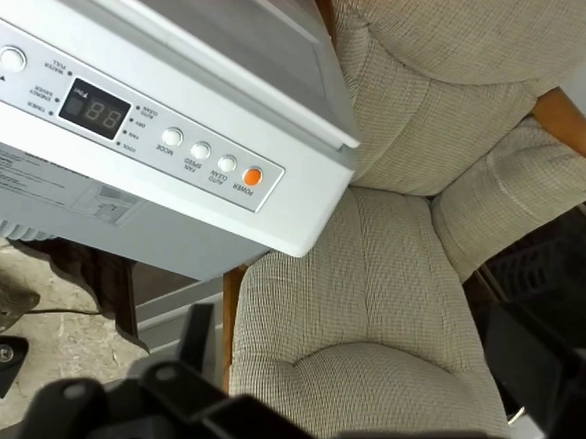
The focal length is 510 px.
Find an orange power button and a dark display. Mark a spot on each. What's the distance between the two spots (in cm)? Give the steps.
Orange power button: at (252, 174), depth ≈ 42.2 cm
Dark display: at (95, 110), depth ≈ 34.7 cm
Gap in the image plane ≈ 11.1 cm
Depth gap = 42.2 - 34.7 = 7.5 cm
Total distance = √(gap in the image plane² + depth gap²) = √(11.1² + 7.5²) = 13.4 cm
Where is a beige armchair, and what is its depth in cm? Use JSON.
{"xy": [355, 352], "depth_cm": 86.1}
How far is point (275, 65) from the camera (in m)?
0.414
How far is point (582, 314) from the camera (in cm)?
159.1
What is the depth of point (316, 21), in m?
0.551
